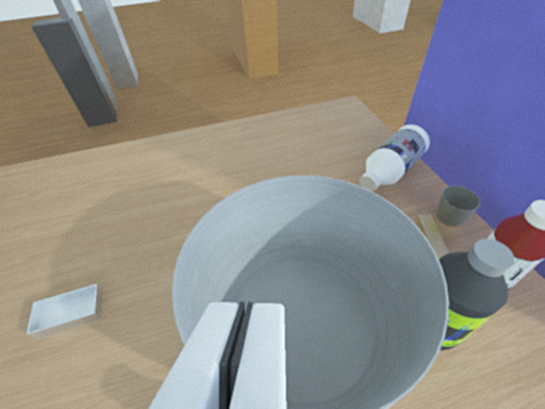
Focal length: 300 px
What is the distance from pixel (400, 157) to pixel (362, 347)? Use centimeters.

30.2cm.

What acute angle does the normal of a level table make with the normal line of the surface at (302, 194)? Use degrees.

87 degrees.

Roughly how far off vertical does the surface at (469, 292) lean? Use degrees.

32 degrees.

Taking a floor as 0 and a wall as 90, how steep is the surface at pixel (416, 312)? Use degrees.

80 degrees.

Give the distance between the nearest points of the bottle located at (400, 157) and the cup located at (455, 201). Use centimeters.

6.7cm.

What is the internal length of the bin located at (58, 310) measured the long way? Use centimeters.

7.4cm.

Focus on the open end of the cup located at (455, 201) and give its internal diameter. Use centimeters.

4.9cm.

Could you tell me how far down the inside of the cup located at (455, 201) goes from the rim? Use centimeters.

4.1cm.

